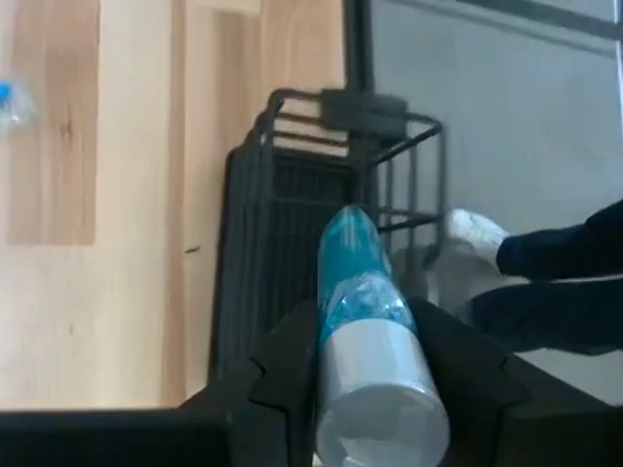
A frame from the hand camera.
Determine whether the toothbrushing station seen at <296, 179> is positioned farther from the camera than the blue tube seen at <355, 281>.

Yes

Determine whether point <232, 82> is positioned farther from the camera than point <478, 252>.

No

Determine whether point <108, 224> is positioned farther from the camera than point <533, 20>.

No

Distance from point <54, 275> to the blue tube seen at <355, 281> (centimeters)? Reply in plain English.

Roughly 18.1 centimetres in a straight line.

